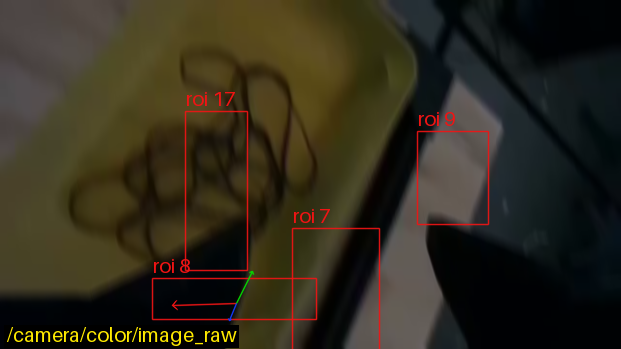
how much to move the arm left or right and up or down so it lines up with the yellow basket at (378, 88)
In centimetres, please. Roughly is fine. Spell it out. Right: three centimetres, up: four centimetres.
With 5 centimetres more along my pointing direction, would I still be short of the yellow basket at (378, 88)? Yes.
